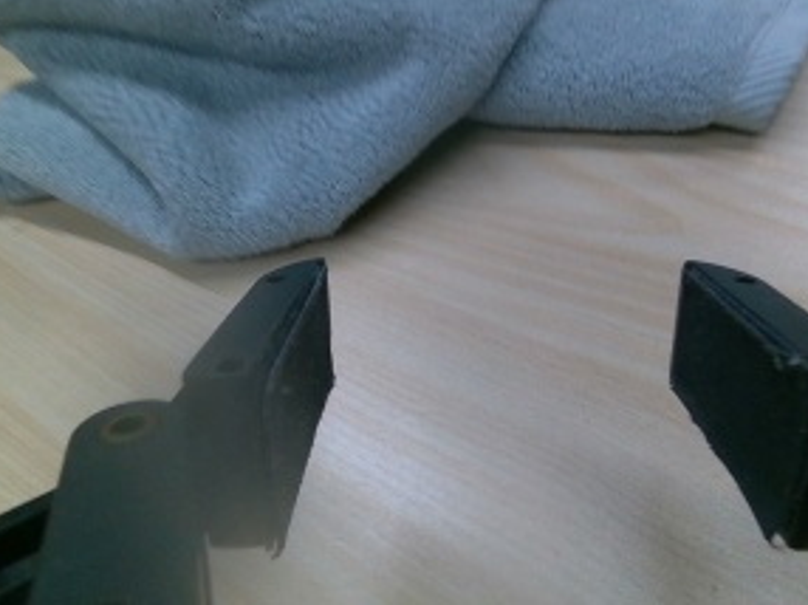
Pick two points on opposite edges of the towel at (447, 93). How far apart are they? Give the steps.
Real size ≈ 26.8 cm
Edge pixels: (9, 93), (786, 93)
Size in pixels = 786 - 9 = 777 px
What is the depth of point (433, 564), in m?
0.127
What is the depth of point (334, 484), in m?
0.142
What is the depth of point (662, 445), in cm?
13.6
